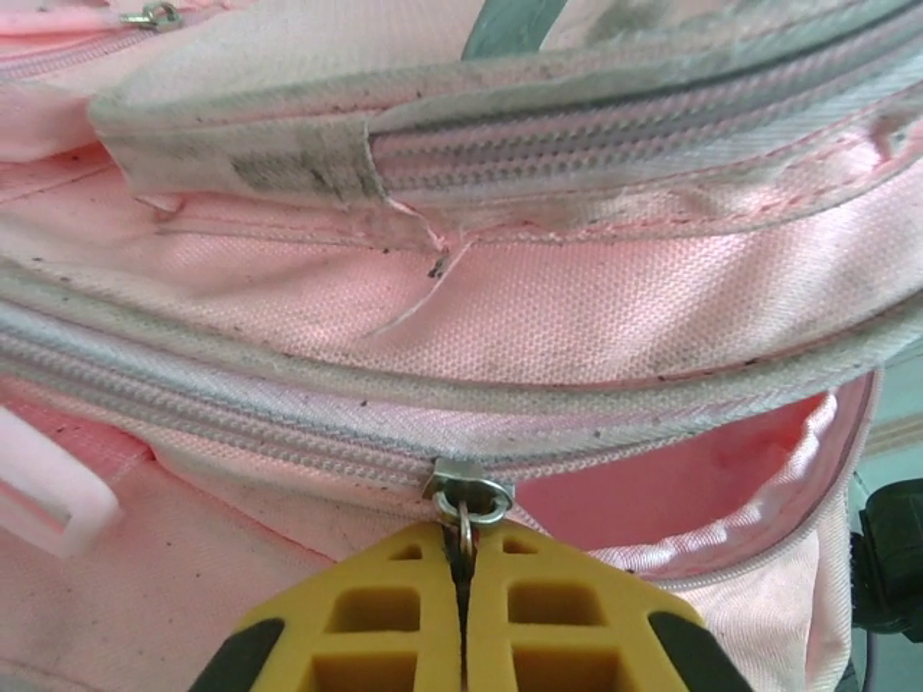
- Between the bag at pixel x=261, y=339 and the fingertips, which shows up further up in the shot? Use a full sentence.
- The bag at pixel x=261, y=339 is further up in the shot.
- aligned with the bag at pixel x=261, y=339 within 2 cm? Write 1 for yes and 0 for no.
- 0
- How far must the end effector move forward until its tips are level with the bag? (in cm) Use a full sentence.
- Along the gripper's pointing direction, the bag lies ahead of the fingertips by 1.7 cm.
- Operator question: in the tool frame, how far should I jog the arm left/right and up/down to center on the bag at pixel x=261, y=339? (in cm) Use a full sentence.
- To line the gripper up with the bag at pixel x=261, y=339 in its own frame, it should move 3.4 cm left and 3.0 cm up.
